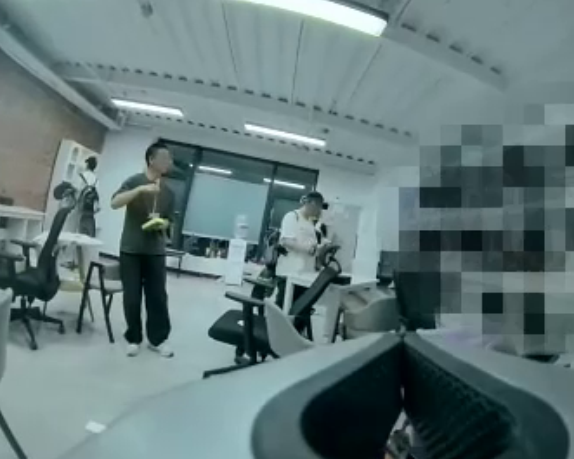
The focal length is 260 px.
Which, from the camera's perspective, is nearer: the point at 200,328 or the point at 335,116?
the point at 200,328

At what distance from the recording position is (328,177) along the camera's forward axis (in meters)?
4.90

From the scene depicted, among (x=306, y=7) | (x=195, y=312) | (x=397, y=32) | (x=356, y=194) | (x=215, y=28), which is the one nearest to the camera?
(x=306, y=7)

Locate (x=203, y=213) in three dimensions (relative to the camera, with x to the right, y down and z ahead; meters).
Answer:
(-1.612, -0.285, 5.357)

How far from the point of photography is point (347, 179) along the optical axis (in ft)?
15.93

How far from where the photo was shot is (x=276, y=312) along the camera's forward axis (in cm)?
129.5

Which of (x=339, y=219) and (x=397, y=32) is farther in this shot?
(x=339, y=219)

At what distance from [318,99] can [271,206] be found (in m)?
2.38

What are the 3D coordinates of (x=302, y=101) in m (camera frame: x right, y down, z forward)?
(0.127, -1.744, 3.430)

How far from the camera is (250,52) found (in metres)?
2.62

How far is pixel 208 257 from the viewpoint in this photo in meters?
5.33

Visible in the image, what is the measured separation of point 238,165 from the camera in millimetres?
5287

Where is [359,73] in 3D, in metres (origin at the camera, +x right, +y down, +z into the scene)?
(0.671, -1.682, 2.467)

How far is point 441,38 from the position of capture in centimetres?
157.3

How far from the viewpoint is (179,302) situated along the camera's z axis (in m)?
3.63

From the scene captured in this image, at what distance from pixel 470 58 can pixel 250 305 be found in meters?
2.62

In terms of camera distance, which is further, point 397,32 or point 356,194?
point 356,194

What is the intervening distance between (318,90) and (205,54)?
4.626ft

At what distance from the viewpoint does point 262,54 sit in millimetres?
2607

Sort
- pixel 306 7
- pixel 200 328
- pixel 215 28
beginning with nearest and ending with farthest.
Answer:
pixel 306 7
pixel 215 28
pixel 200 328

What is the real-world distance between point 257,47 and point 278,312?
2588mm

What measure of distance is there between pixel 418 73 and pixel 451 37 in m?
0.61

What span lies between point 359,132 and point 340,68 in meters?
1.26
